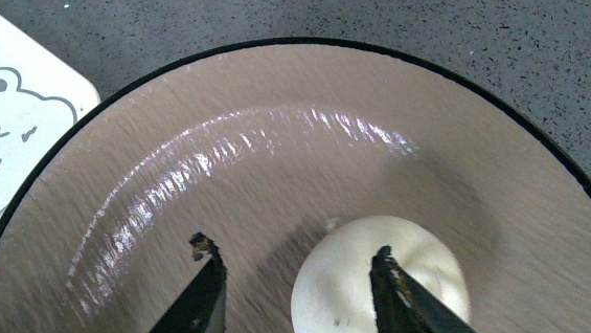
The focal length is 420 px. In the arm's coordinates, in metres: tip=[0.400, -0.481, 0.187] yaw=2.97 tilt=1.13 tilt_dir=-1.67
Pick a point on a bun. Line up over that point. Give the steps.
Bun: at (341, 326)
Where the gripper would land: (301, 319)
Offset right in the image ≈ 0.012 m
Offset up in the image ≈ -0.005 m
Image right, in the arm's axes = (cos(yaw), sin(yaw)) = (cos(2.97), sin(2.97)) = (-0.985, 0.171)
Image up, in the arm's axes = (-sin(yaw), cos(yaw)) = (-0.171, -0.985)
Move = offset right × image right + offset up × image up = 0.012 × (-0.985, 0.171) + (-0.005) × (-0.171, -0.985) = (-0.011, 0.007) m
New position = tip + move = (0.400, -0.481) + (-0.011, 0.007) = (0.389, -0.474) m
Length of the move = √((-0.011)² + 0.007²) = 0.013 m
Lined up before the move (within 0.02 m)? 0.013 < 0.02, so yes
